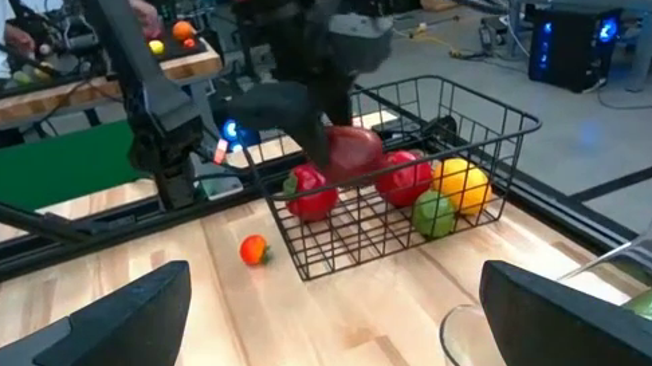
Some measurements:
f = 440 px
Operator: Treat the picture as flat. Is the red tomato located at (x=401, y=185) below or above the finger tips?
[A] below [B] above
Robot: [B] above
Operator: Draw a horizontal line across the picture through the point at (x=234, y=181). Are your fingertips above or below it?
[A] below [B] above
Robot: [A] below
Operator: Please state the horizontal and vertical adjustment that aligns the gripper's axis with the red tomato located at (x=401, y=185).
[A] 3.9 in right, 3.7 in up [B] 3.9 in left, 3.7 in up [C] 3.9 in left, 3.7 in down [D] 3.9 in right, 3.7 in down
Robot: [D] 3.9 in right, 3.7 in down
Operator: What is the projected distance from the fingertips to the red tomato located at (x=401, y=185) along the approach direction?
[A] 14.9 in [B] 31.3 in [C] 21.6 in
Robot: [A] 14.9 in
